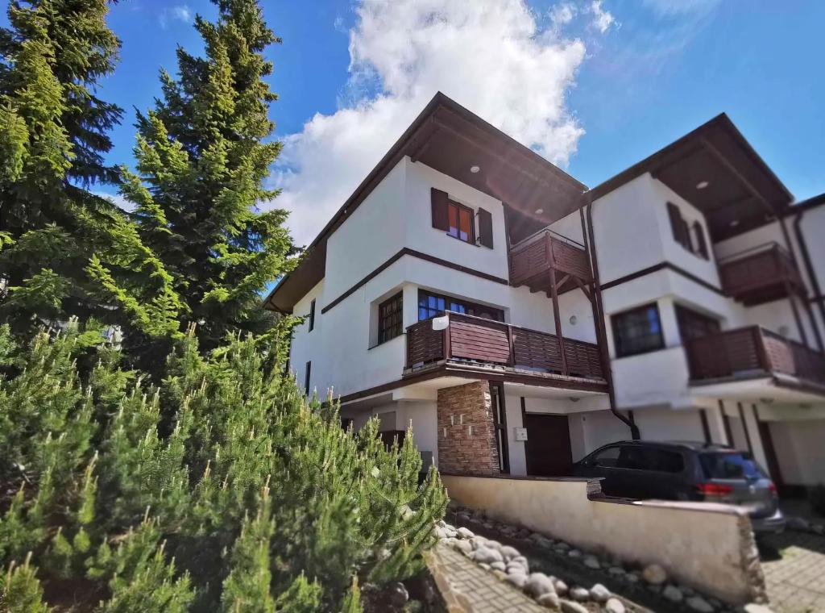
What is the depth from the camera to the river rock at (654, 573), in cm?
402.7
